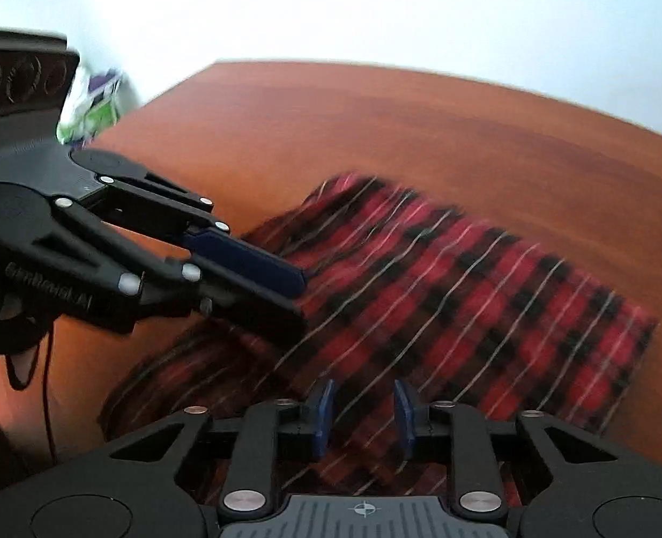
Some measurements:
depth from camera for the spot at (660, 167)
(in inches) Reply in plain English.
12.1 inches from the camera.
Say which is more distant from the camera: the spot at (600, 247) or the spot at (585, 451). Reply in plain English.
The spot at (600, 247), it's more distant.
What's the z-distance of the spot at (136, 265) from the camera in inches? Reply in plain English.
I'd say 6.4 inches.
Any idea how far the spot at (585, 451) is from the spot at (653, 154) in inches? Reply in plain English.
~16.9 inches
Can you tell how far the spot at (97, 299) is from the camera in inches? Reply in plain English.
Depth: 5.9 inches.
Say the depth of the spot at (84, 23). (in inches) Reply in plain English.
I'd estimate 41.8 inches.
Between the spot at (84, 23) and the spot at (97, 299), how far is it in inches? Reply in plain English.
Looks like 60.6 inches.
So how far away from us is the spot at (653, 154) in this picture in inches? Reply in plain English.
12.7 inches.
